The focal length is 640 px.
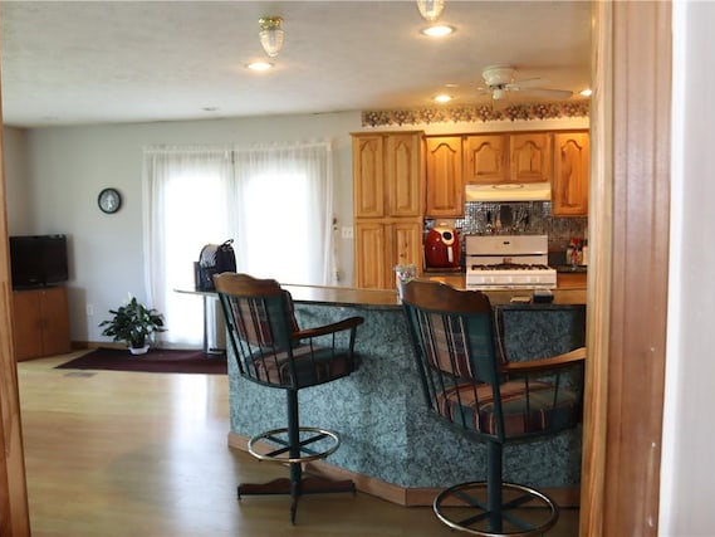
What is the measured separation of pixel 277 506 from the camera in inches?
118

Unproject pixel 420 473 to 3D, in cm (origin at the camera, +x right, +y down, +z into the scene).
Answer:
(29, 94, 295)

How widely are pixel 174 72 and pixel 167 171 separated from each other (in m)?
2.37

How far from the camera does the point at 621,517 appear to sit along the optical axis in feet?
3.11

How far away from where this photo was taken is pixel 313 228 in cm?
629

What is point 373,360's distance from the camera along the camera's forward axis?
9.83ft

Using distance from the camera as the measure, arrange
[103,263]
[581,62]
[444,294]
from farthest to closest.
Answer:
[103,263] > [581,62] > [444,294]

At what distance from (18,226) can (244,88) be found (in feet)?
11.8

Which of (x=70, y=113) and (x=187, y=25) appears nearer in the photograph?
(x=187, y=25)

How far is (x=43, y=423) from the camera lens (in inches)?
170

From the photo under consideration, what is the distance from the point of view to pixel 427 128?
6.05 m

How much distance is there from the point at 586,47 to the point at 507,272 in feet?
7.46

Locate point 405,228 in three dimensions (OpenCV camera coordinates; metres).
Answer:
(0.43, -0.37, 5.81)

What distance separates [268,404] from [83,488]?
1.03 metres

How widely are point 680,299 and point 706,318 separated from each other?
0.04 meters

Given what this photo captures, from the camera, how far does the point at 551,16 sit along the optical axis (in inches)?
130

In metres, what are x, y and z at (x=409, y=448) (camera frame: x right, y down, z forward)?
(0.24, 0.83, 2.94)

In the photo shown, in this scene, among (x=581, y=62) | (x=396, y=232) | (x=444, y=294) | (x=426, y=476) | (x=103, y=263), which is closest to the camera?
(x=444, y=294)

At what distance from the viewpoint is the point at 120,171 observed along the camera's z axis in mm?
6815

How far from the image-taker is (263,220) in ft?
21.1

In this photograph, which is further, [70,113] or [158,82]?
[70,113]

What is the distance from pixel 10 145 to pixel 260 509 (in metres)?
5.63

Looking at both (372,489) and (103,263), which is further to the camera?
(103,263)
